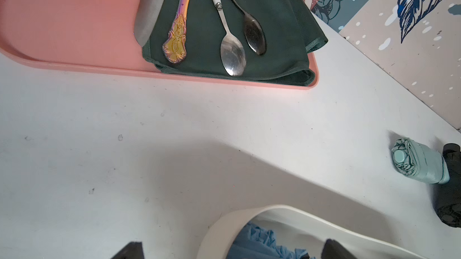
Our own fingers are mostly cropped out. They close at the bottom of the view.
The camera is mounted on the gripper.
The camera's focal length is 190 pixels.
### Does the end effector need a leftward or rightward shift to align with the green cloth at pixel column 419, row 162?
Should be right.

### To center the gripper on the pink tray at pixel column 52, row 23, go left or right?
Left.

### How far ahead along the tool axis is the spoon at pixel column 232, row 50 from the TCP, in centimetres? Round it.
About 21 centimetres along the axis.

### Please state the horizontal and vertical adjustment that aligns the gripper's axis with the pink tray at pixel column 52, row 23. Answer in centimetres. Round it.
The sideways and vertical offset from the gripper's axis to the pink tray at pixel column 52, row 23 is 17 centimetres to the left and 10 centimetres up.

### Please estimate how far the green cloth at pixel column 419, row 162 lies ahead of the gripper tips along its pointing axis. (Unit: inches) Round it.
The green cloth at pixel column 419, row 162 is 9 inches ahead.

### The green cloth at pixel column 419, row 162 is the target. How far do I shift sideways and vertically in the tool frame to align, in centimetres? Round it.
Go 33 centimetres to the right and 10 centimetres down.

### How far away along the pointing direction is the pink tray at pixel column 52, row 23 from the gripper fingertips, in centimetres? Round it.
14 centimetres.

